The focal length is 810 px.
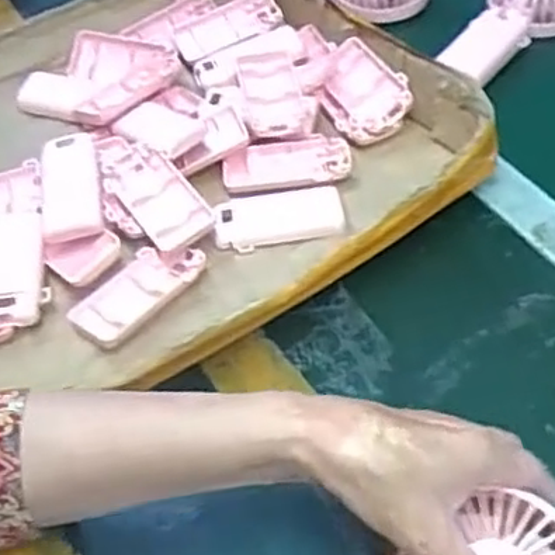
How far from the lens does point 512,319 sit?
53.8 centimetres

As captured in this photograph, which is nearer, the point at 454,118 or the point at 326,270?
the point at 326,270

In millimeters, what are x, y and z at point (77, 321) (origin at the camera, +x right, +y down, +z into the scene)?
(-131, 29, 527)

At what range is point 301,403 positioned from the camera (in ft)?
1.243

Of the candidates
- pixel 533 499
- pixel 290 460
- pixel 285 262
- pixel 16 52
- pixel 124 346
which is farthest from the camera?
pixel 16 52

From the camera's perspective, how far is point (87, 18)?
733mm

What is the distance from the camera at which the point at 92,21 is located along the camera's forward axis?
0.737 m

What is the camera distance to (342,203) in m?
0.596

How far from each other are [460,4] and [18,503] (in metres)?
0.649

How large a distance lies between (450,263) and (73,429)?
302 millimetres

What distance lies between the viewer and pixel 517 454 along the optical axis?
16.25 inches

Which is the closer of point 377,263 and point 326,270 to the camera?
point 326,270

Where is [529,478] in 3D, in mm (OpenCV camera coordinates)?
(123, 98, 413)

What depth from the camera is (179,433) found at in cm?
37.0

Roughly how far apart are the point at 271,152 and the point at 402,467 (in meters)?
0.329

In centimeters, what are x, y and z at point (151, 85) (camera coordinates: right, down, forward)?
(-10.8, -16.4, 67.8)

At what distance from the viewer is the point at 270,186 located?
23.88 inches

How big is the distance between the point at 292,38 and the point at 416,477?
451mm

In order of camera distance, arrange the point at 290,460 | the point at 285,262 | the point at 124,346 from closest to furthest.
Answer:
the point at 290,460, the point at 124,346, the point at 285,262

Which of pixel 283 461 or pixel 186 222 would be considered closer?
pixel 283 461

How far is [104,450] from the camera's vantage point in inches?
14.53

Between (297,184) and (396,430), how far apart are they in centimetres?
27.2

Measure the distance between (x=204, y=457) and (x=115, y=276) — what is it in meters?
0.212
